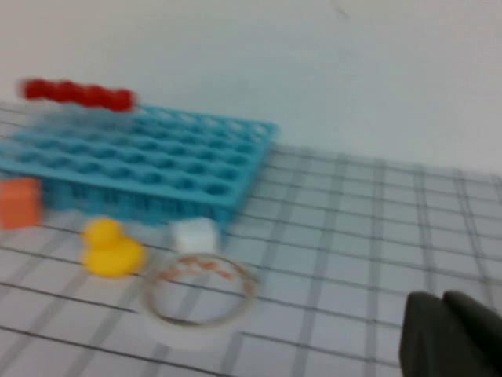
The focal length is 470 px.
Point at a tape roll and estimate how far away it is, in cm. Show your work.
Location: (182, 334)
Edges: (142, 295), (251, 307)
Span in the image = √((251 − 142)² + (307 − 295)²) = 110 px
True span ≈ 8.0 cm
Depth = focal length × true span ÷ span in the image = 470 × 8.0 ÷ 110 = 34.2 cm
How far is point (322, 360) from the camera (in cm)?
32.8
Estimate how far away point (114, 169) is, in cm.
44.8
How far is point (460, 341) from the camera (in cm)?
8.8
